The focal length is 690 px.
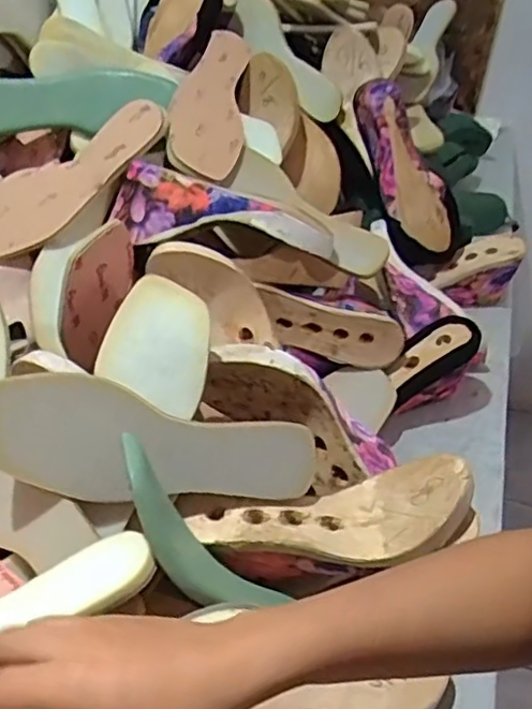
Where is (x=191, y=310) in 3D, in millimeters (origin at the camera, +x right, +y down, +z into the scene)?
(-57, -34, 530)

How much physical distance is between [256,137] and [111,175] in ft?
0.582

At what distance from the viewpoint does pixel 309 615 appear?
34.5 cm

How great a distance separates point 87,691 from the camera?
1.000ft

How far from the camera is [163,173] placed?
0.704 m

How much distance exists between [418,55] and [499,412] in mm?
631

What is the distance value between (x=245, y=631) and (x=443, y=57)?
1.069m

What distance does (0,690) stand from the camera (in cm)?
30.9

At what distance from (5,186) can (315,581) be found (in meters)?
0.502

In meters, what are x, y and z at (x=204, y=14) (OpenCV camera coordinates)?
(-0.077, -0.425, 0.868)

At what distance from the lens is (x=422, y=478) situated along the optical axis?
1.803 ft

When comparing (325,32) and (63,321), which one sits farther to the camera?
(325,32)

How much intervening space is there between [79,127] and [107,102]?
0.139 ft

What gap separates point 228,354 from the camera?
567mm

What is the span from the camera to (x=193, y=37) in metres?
0.857

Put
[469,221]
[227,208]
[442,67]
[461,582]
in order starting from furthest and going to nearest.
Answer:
[442,67] → [469,221] → [227,208] → [461,582]

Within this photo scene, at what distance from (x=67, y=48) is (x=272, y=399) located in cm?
45.8

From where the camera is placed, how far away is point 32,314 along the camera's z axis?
28.39 inches

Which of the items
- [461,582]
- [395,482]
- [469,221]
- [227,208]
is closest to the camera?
[461,582]

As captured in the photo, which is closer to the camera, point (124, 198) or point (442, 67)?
point (124, 198)

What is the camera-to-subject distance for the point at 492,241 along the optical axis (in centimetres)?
87.1

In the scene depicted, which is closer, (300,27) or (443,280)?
(443,280)

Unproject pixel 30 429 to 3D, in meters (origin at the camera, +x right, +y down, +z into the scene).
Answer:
(-0.163, 0.052, 0.479)
